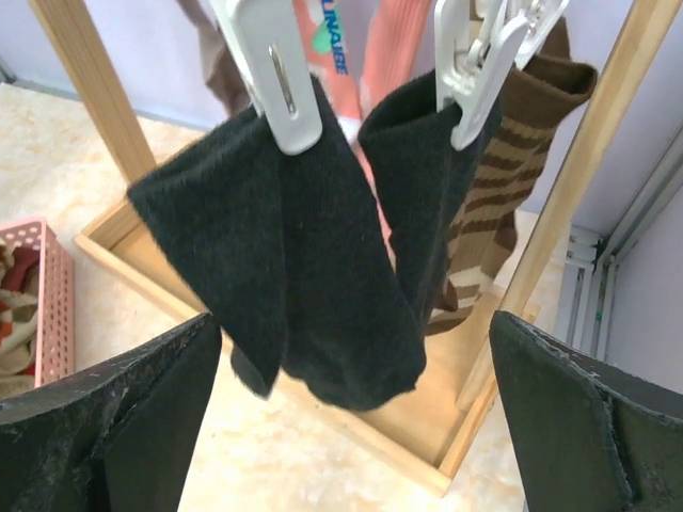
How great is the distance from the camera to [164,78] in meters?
0.81

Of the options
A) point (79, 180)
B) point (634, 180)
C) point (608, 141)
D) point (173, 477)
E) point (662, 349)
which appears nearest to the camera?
point (173, 477)

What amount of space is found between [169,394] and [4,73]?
3.778 feet

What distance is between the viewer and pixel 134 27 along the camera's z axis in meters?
0.74

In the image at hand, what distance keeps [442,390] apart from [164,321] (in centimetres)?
36.6

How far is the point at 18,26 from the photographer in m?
0.85

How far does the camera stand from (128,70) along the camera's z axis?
0.83 m

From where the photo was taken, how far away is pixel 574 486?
89mm

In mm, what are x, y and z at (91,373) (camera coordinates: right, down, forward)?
(-51, 24, 97)

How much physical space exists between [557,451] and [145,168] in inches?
25.88

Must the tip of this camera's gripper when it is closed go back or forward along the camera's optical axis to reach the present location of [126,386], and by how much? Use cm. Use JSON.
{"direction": "back", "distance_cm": 5.6}

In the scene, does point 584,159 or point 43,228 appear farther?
point 43,228

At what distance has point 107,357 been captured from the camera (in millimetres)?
594

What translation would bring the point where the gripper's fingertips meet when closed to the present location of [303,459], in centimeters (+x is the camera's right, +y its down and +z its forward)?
(-4.5, 20.1, 35.6)

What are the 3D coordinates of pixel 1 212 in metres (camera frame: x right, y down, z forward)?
(-0.533, -0.068, 0.750)

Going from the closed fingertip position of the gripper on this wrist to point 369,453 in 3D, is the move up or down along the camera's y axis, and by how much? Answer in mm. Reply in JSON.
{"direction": "down", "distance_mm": 195}

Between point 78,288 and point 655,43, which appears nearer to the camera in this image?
point 655,43

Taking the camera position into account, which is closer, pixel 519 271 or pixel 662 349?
pixel 519 271

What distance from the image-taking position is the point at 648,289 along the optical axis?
1.760 feet

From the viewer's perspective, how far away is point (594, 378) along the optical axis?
0.09 m

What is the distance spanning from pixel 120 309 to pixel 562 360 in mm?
636

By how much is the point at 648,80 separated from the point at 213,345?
0.54m

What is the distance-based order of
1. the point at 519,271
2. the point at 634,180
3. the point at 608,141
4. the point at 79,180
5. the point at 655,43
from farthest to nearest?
the point at 79,180, the point at 634,180, the point at 519,271, the point at 608,141, the point at 655,43

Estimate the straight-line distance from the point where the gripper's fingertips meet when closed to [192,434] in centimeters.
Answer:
5.7

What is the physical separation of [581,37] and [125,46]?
2.295ft

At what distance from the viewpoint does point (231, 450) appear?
51.7 cm

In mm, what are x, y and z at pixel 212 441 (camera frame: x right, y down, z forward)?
(-144, 208, 524)
